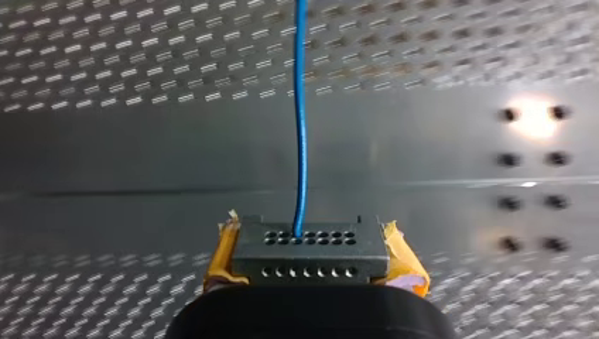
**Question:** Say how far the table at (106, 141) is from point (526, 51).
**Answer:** 29.8 centimetres

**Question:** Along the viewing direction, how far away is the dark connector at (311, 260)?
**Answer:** 10.9 centimetres

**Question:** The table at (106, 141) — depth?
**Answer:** 32.0 centimetres

